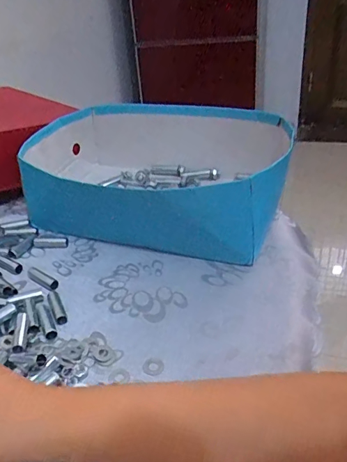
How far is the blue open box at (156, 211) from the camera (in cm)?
56.3
